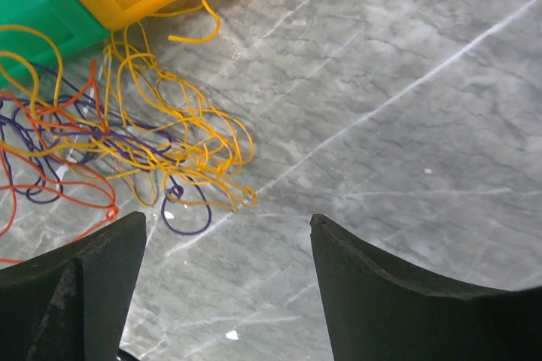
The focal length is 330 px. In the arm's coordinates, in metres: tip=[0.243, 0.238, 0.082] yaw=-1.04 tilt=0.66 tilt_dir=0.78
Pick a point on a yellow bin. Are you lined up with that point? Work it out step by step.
Yellow bin: at (117, 19)
Going straight down, the gripper lands at: (252, 182)
Offset right in the picture ≈ -0.066 m
Offset up in the picture ≈ 0.095 m
Picture right, in the arm's axes = (cos(yaw), sin(yaw)) = (cos(-1.04), sin(-1.04)) = (0.506, -0.862)
Picture up, in the arm's axes = (-sin(yaw), cos(yaw)) = (0.862, 0.506)
Move = offset right × picture right + offset up × picture up = -0.066 × (0.506, -0.862) + 0.095 × (0.862, 0.506) = (0.048, 0.105) m
New position = tip + move = (0.243, 0.238) + (0.048, 0.105) = (0.291, 0.343) m
Distance to move = √(0.048² + 0.105²) = 0.115 m
Lined up (within 0.02 m)? 0.115 ≥ 0.02, so no
